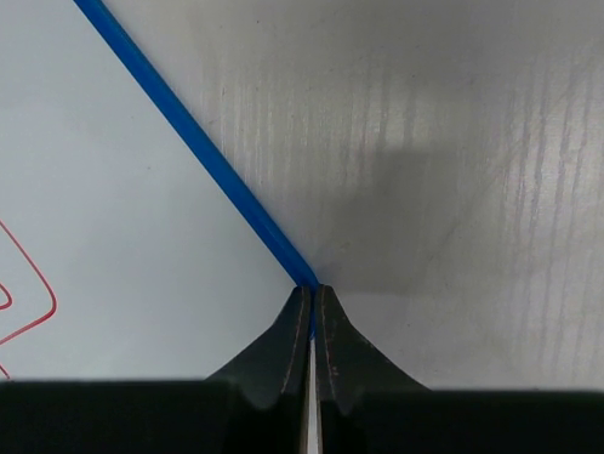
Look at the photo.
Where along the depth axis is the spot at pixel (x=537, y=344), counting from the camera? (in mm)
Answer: The spot at pixel (x=537, y=344) sits about 138 millimeters away.
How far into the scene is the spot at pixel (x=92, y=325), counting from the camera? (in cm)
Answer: 18.3 centimeters, roughly.
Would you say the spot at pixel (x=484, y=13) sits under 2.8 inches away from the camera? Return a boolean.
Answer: False
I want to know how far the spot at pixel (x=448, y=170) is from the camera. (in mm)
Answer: 136 millimeters or so.
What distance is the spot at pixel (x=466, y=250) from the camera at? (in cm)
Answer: Looks like 13.9 centimeters.
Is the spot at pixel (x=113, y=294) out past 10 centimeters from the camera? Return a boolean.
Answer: True
